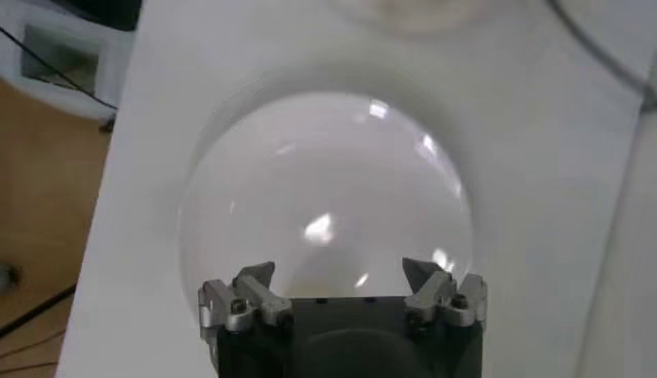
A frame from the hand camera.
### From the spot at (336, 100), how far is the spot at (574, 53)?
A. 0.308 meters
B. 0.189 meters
A

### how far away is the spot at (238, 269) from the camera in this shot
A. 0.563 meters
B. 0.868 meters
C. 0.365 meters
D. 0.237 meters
C

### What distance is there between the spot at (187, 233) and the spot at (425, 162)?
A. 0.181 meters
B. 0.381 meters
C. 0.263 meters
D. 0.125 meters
C

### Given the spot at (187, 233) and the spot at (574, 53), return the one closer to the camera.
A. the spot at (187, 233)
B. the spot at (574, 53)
A

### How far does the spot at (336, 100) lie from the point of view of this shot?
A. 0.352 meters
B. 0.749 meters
A

